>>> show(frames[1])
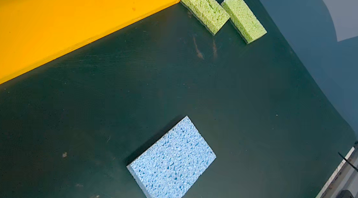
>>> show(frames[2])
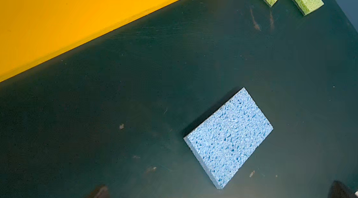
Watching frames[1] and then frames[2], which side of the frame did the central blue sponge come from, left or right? Left.
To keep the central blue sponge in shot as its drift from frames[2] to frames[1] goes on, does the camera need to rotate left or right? Left.
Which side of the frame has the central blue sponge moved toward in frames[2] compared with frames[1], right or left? Right.
